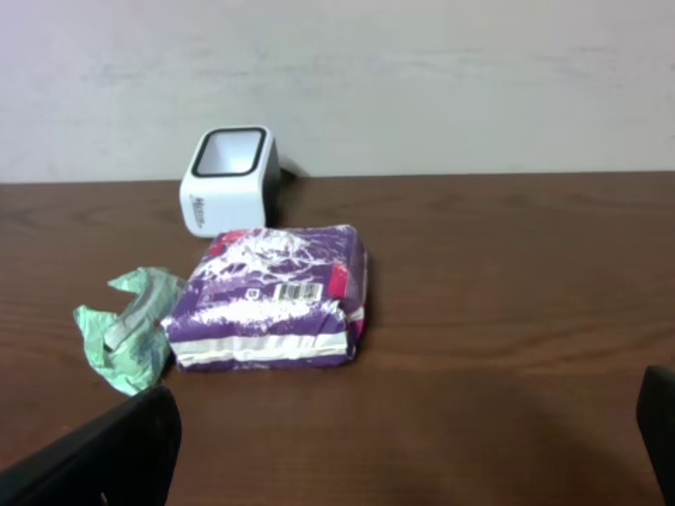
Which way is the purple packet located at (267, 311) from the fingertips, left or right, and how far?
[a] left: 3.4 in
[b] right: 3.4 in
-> a
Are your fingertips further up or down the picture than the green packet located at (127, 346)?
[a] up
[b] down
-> b
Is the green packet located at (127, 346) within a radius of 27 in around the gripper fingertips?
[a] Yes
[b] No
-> a
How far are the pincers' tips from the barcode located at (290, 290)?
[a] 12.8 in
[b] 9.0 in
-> b
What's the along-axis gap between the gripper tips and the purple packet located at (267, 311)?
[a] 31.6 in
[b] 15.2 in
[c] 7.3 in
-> c
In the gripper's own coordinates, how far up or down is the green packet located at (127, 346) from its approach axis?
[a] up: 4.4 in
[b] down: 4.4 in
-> b
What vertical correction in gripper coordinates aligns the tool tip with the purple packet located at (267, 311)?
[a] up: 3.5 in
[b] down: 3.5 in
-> b
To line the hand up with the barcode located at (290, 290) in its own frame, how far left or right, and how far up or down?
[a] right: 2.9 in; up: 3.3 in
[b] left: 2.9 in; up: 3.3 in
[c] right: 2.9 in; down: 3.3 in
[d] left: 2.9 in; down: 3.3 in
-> d
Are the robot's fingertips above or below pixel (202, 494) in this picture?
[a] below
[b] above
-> b
